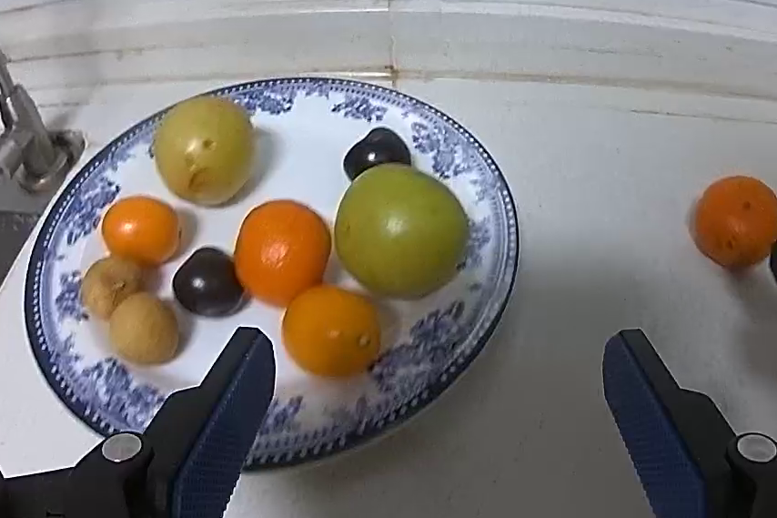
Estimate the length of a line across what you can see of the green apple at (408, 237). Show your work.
Physical size ≈ 4.7 cm
Opposite edges: (339, 205), (459, 261)
Apparent size = √((459 − 339)² + (261 − 205)²) = 132 px
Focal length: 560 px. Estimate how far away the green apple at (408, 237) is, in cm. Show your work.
Depth = focal length × physical size ÷ apparent size = 560 × 4.7 ÷ 132 = 19.9 cm
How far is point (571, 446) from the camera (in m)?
0.170
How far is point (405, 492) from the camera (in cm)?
15.9
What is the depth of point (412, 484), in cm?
16.1
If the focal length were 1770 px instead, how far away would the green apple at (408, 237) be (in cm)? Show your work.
Depth = focal length × physical size ÷ apparent size = 1770 × 4.7 ÷ 132 = 63.0 cm
